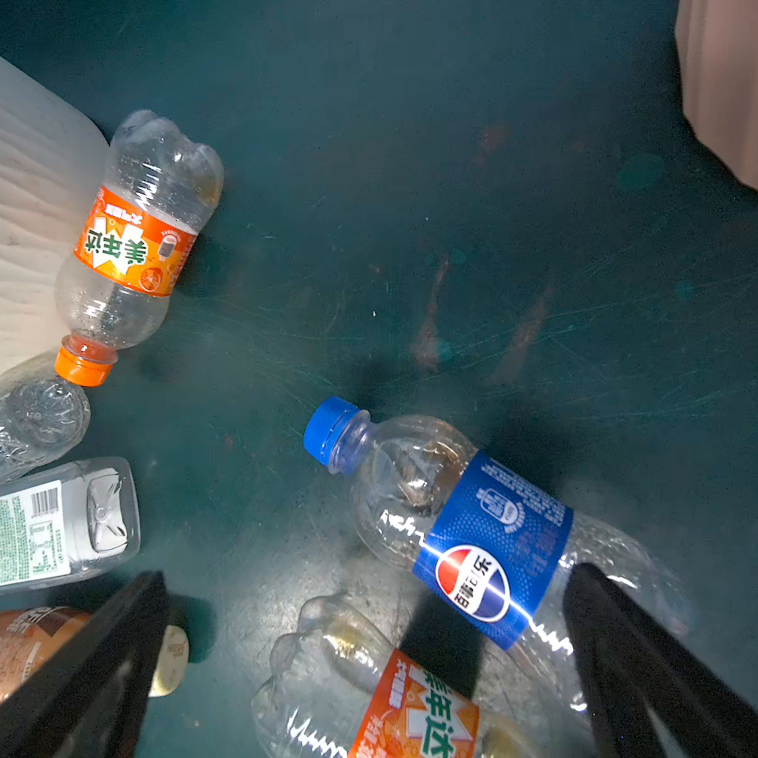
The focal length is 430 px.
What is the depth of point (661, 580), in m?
0.148
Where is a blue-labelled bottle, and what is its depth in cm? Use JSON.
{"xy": [451, 517], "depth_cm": 16.0}
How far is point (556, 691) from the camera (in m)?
0.145
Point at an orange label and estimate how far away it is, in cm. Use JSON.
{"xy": [135, 248], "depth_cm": 23.8}
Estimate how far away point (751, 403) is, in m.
0.172
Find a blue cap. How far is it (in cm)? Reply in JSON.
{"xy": [333, 414], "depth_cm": 20.0}
